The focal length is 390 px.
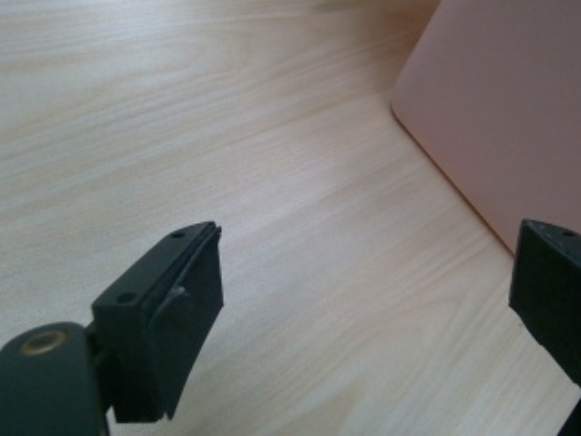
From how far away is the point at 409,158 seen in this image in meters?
0.205

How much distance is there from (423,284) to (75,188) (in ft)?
0.481

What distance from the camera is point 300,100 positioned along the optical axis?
202 mm

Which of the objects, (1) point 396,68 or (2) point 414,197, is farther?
(1) point 396,68

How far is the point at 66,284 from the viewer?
0.450 feet

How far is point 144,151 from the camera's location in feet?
0.547

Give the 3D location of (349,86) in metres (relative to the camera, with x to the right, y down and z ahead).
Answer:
(0.033, -0.074, 0.218)

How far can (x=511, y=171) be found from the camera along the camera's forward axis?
0.173 meters

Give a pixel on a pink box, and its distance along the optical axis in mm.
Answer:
[578,109], 140 mm

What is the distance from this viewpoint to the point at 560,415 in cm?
16.0

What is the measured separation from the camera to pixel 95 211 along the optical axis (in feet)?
0.495

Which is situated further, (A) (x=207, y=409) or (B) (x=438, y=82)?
(B) (x=438, y=82)

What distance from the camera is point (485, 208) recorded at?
0.192 m

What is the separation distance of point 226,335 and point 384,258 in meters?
0.075

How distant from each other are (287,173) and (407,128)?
7.7cm

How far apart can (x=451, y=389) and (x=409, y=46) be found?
0.680 ft

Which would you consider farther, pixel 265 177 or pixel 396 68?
pixel 396 68

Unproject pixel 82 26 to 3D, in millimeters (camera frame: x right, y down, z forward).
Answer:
(-94, -88, 187)

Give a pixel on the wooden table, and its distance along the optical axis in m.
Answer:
(171, 137), 0.173 m
